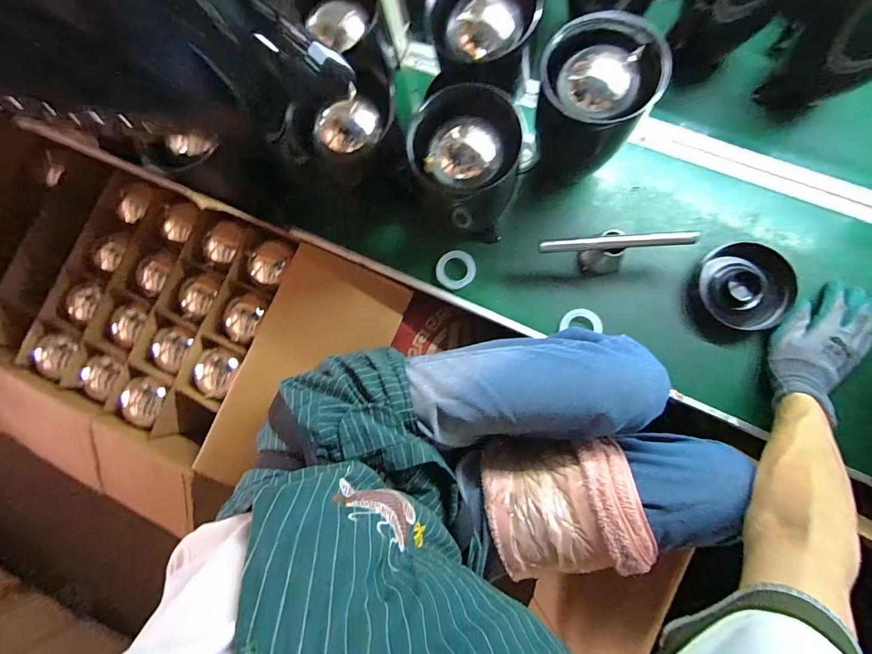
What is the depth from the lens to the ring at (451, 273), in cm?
59.3
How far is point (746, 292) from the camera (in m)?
0.516
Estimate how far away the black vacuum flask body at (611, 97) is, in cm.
49.4
